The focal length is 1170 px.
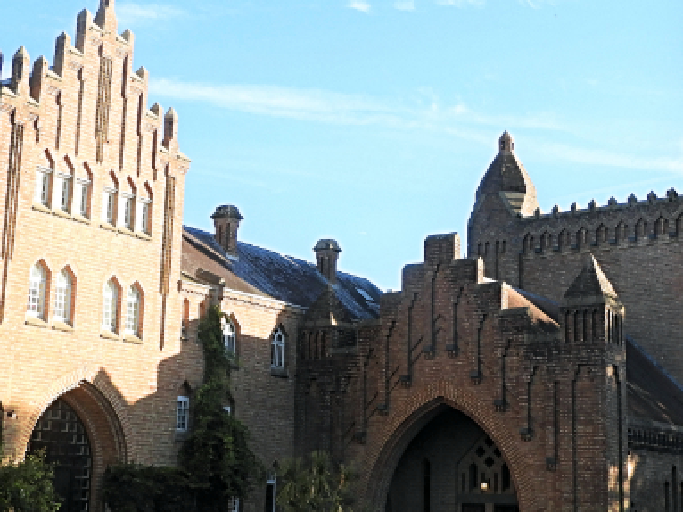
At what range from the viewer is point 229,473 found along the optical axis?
3443cm

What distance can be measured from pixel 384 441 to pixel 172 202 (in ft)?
32.7

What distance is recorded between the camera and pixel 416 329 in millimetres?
36629

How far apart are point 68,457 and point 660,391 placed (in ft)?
64.1

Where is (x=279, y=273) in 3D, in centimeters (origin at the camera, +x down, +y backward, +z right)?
(66, -4367, -231)

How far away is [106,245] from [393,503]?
43.1ft

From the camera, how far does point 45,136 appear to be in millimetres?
31693

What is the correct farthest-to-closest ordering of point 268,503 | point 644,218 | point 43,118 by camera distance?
1. point 644,218
2. point 268,503
3. point 43,118

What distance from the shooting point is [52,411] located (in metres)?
32.8

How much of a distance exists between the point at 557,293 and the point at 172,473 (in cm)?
1874

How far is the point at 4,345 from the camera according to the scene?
29.6 meters

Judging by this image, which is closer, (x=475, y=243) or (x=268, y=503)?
(x=268, y=503)

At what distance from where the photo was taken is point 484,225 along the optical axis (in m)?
49.0

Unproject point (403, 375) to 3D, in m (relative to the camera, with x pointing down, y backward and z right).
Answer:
(3.74, -36.67, 1.96)

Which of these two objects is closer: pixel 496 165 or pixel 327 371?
pixel 327 371

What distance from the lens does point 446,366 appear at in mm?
35691

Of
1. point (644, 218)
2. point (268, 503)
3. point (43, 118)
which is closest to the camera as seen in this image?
point (43, 118)

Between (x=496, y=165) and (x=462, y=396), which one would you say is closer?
(x=462, y=396)

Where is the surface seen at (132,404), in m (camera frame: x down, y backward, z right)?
(4.15, -33.08, -5.83)

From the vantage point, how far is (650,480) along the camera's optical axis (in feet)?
111

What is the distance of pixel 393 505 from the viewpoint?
127 feet

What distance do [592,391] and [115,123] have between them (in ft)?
50.9

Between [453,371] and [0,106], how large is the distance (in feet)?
49.5
